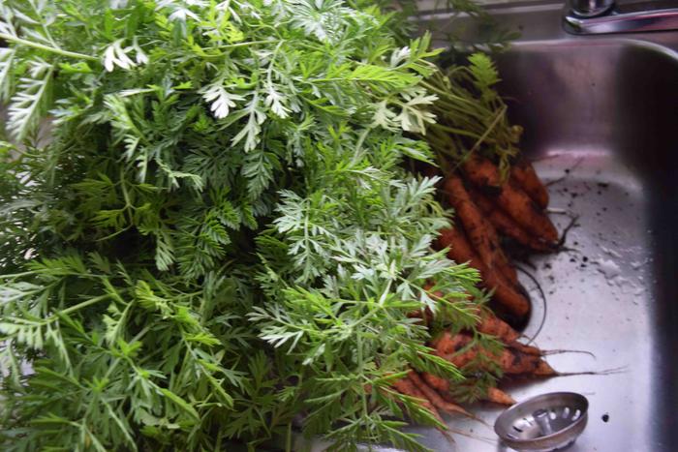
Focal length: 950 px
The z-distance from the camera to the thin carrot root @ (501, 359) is 34.6 inches.
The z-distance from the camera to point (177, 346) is 27.4 inches.
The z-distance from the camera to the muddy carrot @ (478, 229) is 36.6 inches.
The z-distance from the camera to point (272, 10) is 28.8 inches.
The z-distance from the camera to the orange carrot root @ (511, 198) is 37.7 inches.
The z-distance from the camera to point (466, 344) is 34.0 inches.
